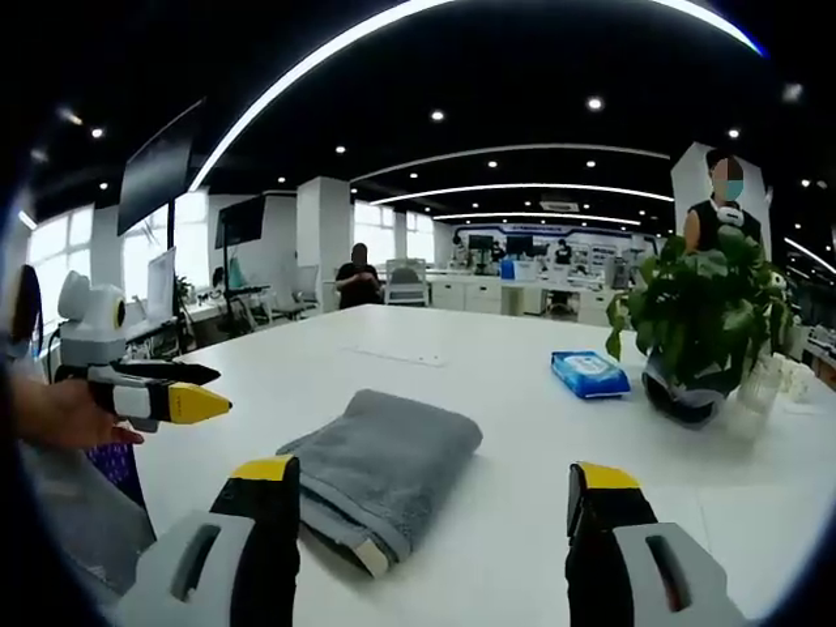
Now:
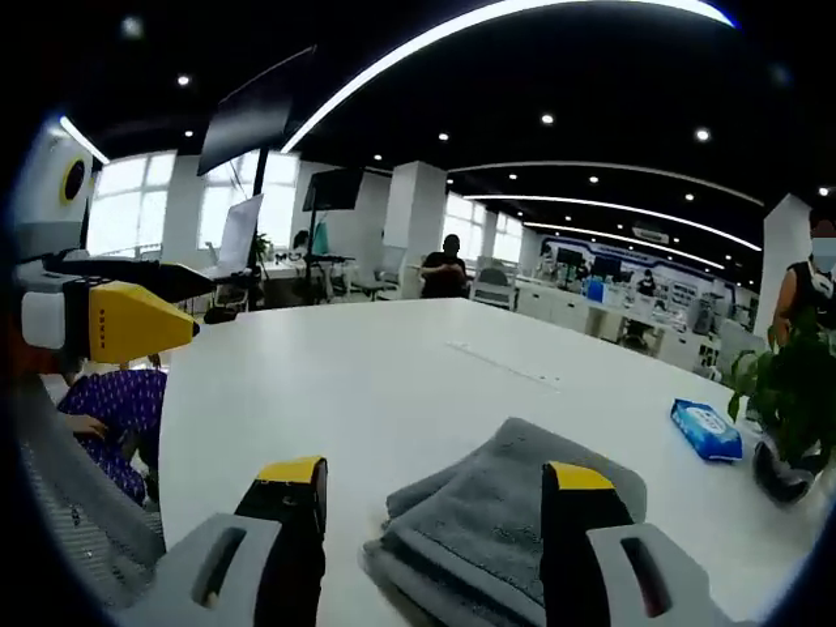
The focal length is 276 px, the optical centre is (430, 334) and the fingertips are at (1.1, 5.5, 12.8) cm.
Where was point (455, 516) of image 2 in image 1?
[314, 455]
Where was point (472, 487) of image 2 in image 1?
[327, 437]
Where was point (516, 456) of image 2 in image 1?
[365, 415]
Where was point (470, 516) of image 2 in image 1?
[324, 455]
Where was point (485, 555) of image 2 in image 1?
[329, 476]
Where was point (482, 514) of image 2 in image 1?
[333, 452]
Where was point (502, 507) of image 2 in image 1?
[348, 448]
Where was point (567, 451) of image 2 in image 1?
[402, 406]
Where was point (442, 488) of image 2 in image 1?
[308, 441]
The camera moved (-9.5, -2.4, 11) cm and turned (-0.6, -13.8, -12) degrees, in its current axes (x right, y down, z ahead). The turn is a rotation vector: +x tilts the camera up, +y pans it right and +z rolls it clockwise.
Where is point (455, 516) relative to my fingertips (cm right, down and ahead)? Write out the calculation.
Match in image 1: (314, 455)
Lens distortion: too large to triangulate
Depth by eye ≈ 16.0 cm
Right of the camera ≈ 1.7 cm
Down from the camera ≈ 12.6 cm
From the fingertips = (right, down, depth) − fingertips = (1.7, 12.6, 16.0) − (1.1, 5.5, 12.8) = (0.6, 7.1, 3.2) cm
Between the fingers? no
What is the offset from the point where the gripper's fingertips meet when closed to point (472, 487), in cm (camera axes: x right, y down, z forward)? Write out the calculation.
Match in image 1: (327, 437)
Lens distortion: too large to triangulate
Depth by eye ≈ 18.5 cm
Right of the camera ≈ 3.2 cm
Down from the camera ≈ 11.7 cm
From the fingertips = (right, down, depth) − fingertips = (3.2, 11.7, 18.5) − (1.1, 5.5, 12.8) = (2.1, 6.2, 5.7) cm
Between the fingers? no
